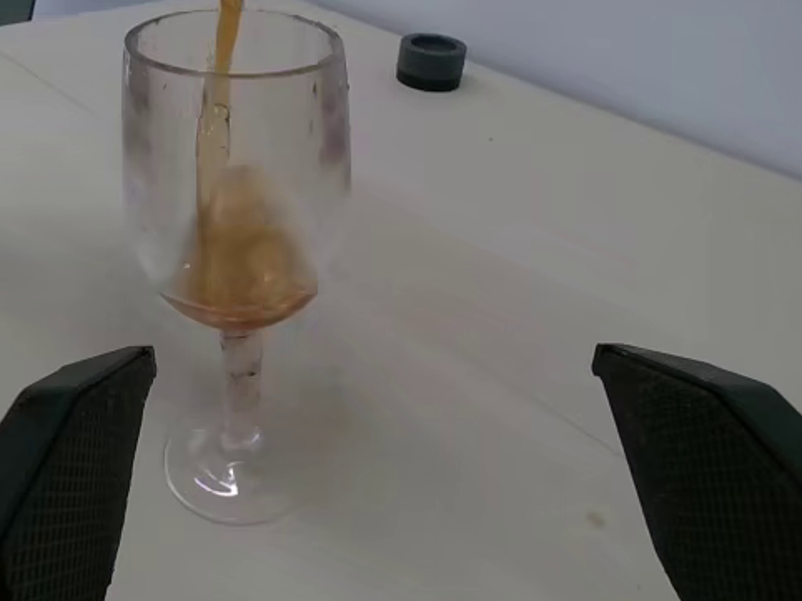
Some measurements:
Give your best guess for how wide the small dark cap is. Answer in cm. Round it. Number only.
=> 6
